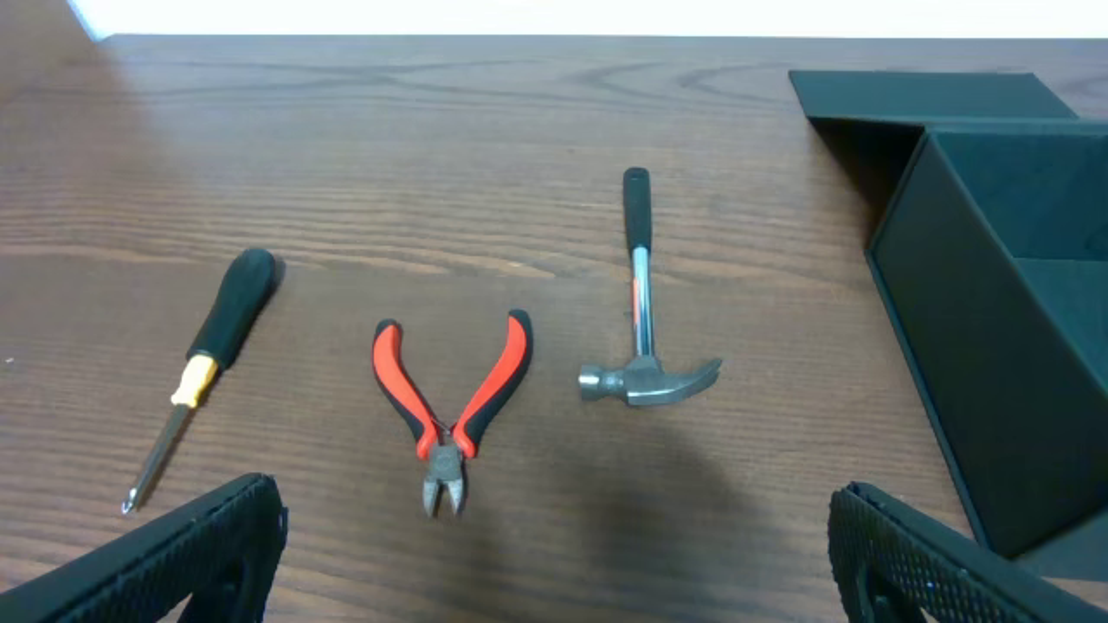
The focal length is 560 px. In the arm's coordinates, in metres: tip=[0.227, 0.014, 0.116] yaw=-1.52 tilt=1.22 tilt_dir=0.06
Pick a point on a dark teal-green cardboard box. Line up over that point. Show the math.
Dark teal-green cardboard box: at (994, 329)
Where the gripper would land: below the image
Gap right in the image ≈ 0.170 m
Gap up in the image ≈ 0.105 m
Image right, in the arm's axes = (cos(yaw), sin(yaw)) = (cos(-1.52), sin(-1.52)) = (0.051, -0.999)
Image up, in the arm's axes = (-sin(yaw), cos(yaw)) = (0.999, 0.051)
Move = gap right · image right + gap up · image up = 0.170 · (0.051, -0.999) + 0.105 · (0.999, 0.051) = (0.114, -0.164) m
New position = tip + move = (0.227, 0.014) + (0.114, -0.164) = (0.341, -0.150) m
Distance to move = √(0.114² + (-0.164)²) = 0.200 m
Lined up before moving (within 0.02 m)? 0.200 ≥ 0.02, so no
